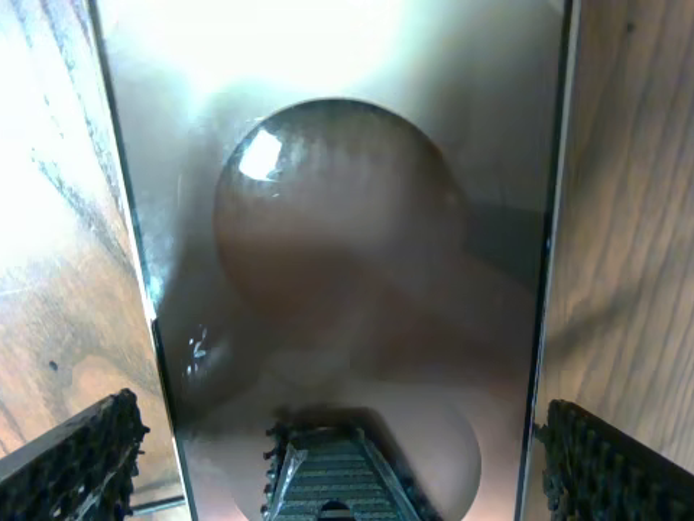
From where the picture was taken, the phone at (336,217) is about 0.184 m away.
The picture puts the point at (531,262) at a depth of 0.211 m.
The point at (288,473) sits 0.096 m from the camera.
The distance of the phone at (336,217) from the point at (531,262) is about 0.093 m.
